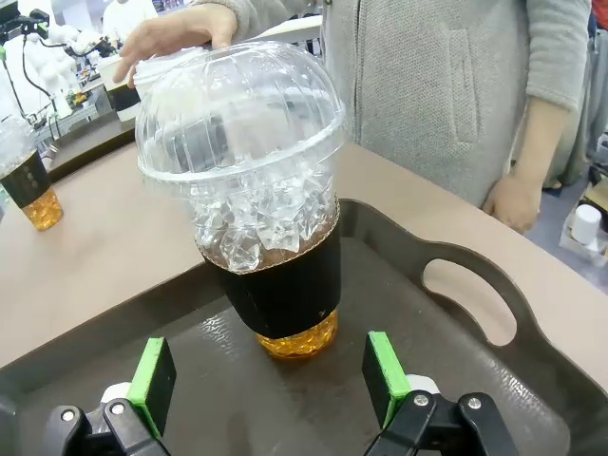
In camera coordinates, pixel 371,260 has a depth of 27 cm.
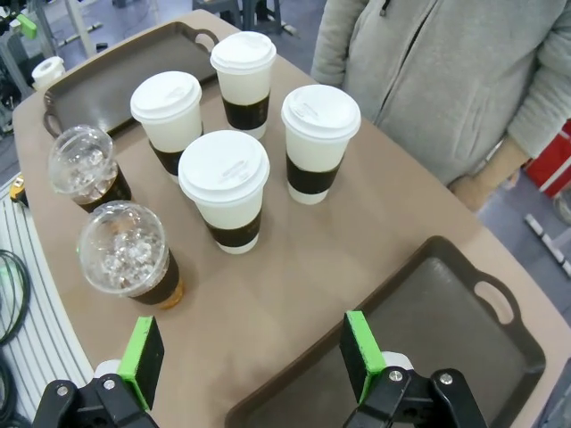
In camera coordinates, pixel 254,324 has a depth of 39 cm.
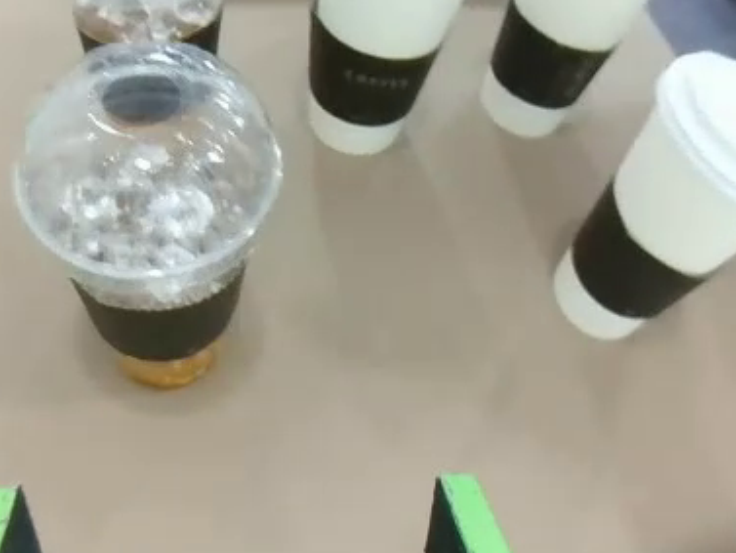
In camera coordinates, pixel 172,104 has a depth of 21 cm.
